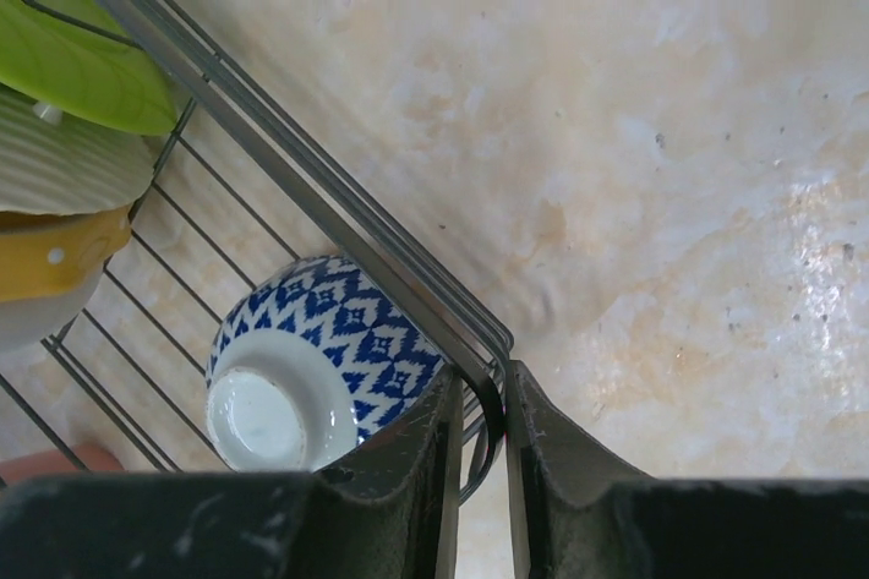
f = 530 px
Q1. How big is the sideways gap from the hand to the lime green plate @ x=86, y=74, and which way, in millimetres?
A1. It comes to 153 mm to the left.

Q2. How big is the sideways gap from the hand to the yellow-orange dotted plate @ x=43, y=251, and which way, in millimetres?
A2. It comes to 172 mm to the left.

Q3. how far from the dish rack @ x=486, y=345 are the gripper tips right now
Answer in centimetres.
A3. Distance is 9.2 cm.

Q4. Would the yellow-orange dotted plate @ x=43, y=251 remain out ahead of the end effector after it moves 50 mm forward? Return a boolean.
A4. True

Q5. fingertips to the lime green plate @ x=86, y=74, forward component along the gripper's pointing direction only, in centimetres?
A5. 11.3 cm from the fingertips.

